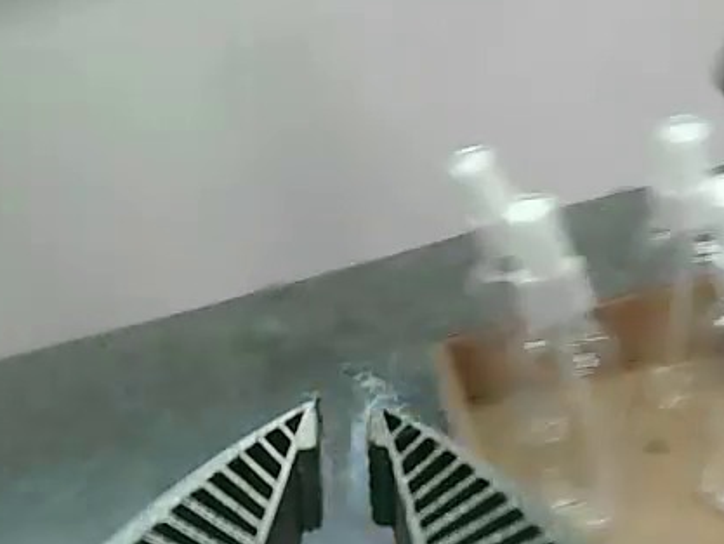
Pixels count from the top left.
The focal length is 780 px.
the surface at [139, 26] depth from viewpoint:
460 millimeters
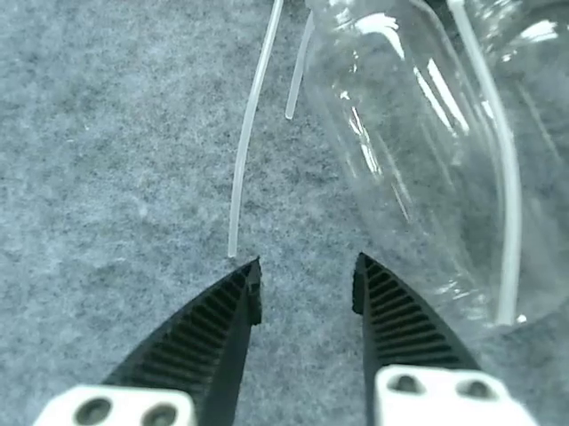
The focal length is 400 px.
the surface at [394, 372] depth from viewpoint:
77 millimeters
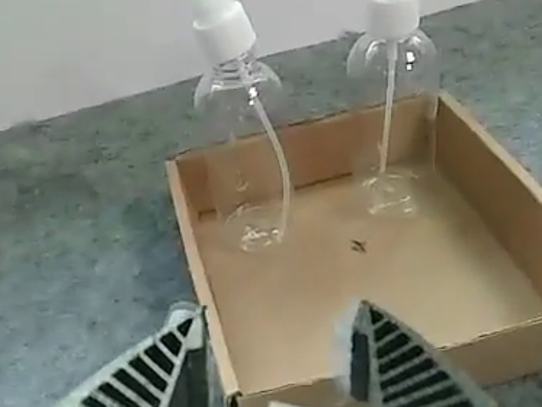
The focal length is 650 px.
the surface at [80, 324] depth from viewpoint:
312 millimeters
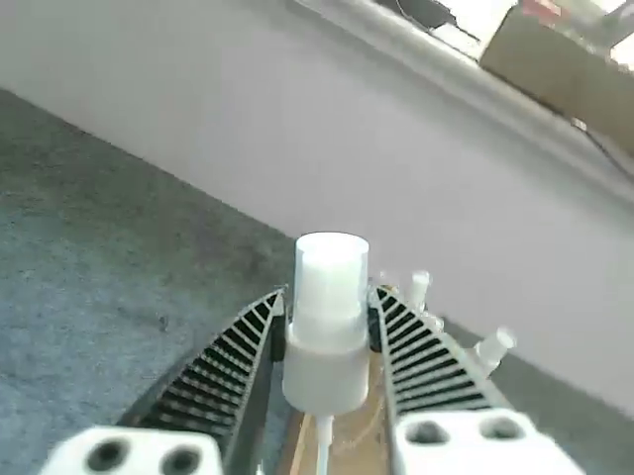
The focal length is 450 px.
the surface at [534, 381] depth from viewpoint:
650 millimeters
